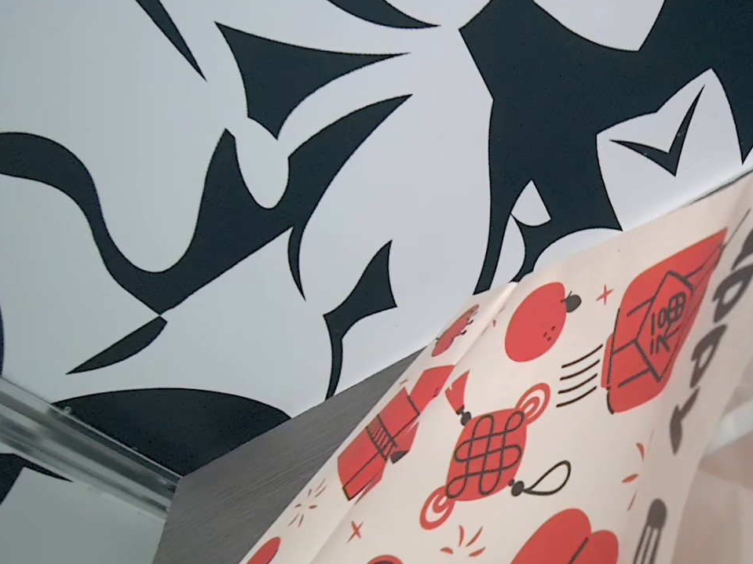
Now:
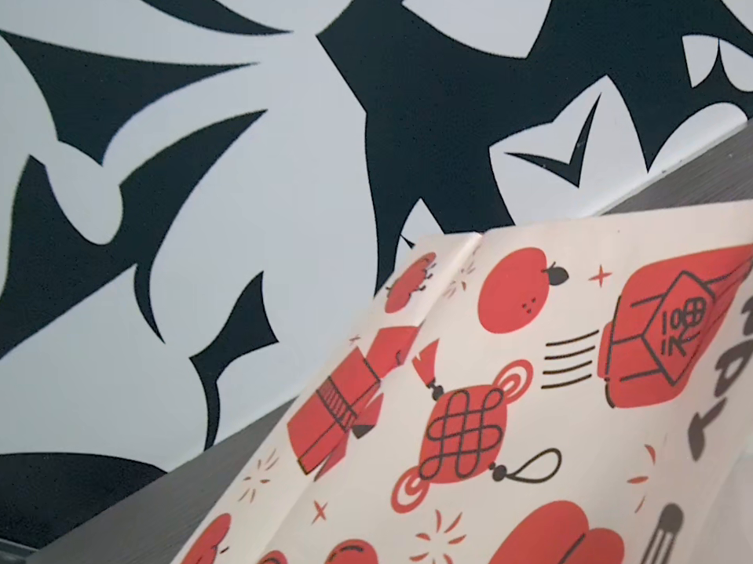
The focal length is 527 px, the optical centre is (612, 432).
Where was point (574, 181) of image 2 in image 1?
[671, 170]
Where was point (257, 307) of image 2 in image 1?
[382, 273]
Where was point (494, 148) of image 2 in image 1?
[601, 136]
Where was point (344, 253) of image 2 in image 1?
[458, 230]
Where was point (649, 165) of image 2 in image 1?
[744, 156]
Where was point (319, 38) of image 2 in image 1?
[461, 31]
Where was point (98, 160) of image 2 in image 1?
[275, 135]
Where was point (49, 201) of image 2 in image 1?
[234, 169]
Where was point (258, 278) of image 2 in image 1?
[387, 246]
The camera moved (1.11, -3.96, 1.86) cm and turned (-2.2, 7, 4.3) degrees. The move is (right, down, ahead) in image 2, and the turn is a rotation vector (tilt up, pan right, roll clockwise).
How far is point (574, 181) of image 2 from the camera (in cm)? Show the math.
In image 1: (671, 170)
Lens distortion: small, but non-square pixels can throw off triangulation
Depth ≈ 44.4 cm
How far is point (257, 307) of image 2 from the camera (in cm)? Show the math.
In image 1: (382, 273)
Lens distortion: small, but non-square pixels can throw off triangulation
Depth ≈ 41.5 cm
